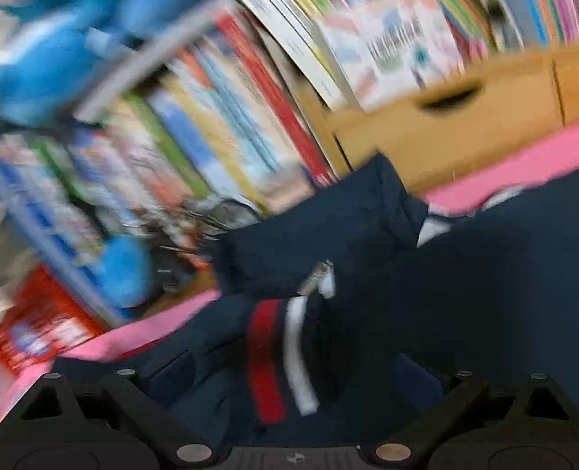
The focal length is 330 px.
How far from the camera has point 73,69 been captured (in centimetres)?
27.7

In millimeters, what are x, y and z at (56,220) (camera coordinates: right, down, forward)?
(-275, -26, 333)

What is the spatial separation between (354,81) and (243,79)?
102 mm

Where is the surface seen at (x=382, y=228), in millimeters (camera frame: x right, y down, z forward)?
(65, -5, 231)

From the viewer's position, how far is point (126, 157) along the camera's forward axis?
33.0 cm

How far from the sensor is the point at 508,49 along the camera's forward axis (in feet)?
0.841

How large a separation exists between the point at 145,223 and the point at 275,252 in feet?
0.577

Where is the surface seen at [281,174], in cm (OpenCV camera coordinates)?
(-0.8, -5.9, 32.9)

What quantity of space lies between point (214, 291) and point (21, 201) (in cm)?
26.8

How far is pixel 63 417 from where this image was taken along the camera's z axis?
54mm

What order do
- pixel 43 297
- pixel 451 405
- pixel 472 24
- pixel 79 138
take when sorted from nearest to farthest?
pixel 451 405
pixel 472 24
pixel 79 138
pixel 43 297

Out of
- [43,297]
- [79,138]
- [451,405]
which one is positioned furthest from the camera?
[43,297]

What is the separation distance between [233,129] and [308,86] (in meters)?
0.083

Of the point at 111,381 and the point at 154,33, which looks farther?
the point at 154,33

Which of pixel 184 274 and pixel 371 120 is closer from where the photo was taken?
pixel 371 120

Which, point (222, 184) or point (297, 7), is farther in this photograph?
point (222, 184)

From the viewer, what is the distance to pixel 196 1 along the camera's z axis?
0.271m

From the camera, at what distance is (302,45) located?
11.38 inches

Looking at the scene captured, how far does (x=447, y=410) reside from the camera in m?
0.065

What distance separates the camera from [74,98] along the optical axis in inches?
11.51

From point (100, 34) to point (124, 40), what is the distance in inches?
1.34

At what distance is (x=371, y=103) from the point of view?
26.3 cm

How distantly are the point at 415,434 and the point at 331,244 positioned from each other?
198 millimetres
